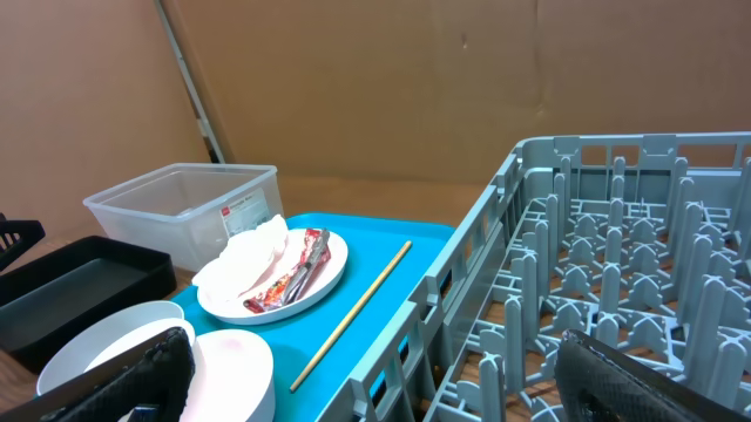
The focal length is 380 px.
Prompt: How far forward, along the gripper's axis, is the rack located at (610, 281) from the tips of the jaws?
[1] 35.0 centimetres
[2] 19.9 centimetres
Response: 2

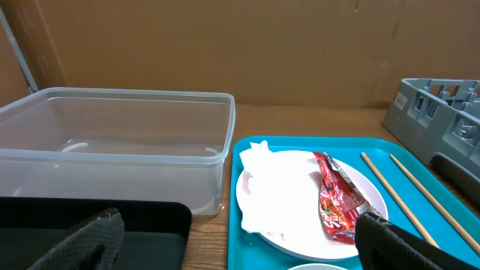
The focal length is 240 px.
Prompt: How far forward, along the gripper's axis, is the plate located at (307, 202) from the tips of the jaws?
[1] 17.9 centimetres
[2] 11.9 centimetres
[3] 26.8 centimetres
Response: 1

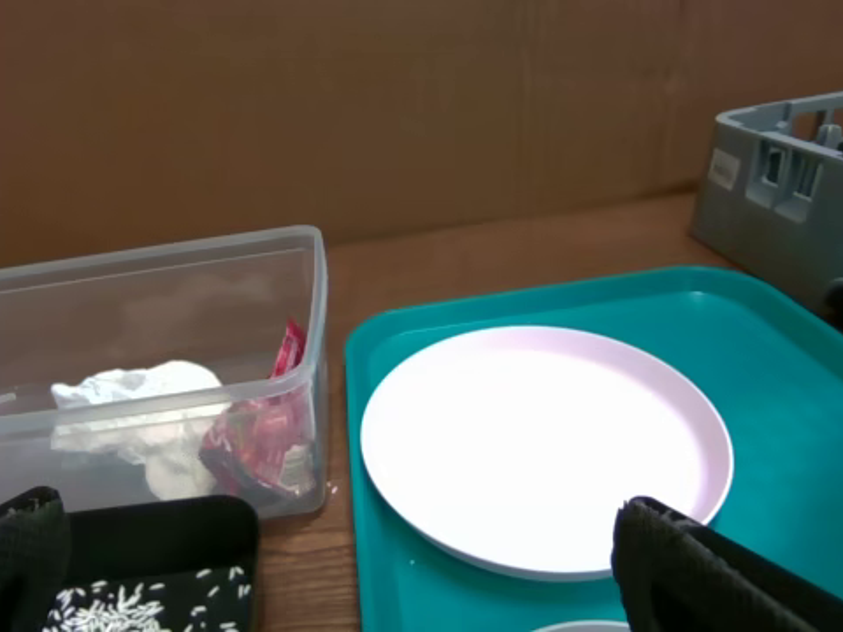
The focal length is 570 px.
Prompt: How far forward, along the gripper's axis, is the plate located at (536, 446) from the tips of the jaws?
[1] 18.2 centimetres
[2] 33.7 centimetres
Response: 1

